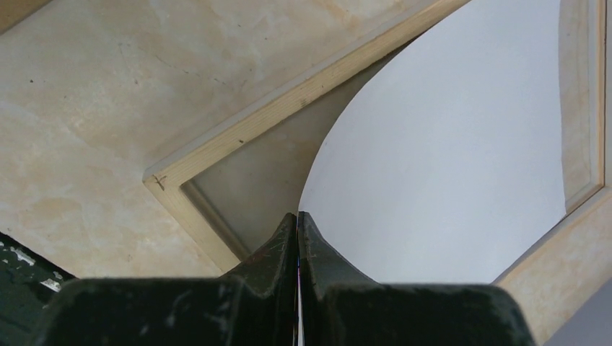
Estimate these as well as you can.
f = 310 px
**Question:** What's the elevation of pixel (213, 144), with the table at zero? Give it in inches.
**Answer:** About 0.8 inches

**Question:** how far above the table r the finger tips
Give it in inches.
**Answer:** About 3.6 inches

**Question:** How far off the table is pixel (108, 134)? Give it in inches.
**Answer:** About 0.0 inches

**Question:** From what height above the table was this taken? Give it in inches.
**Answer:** About 8.5 inches

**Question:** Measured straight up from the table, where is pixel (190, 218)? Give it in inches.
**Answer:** About 0.8 inches

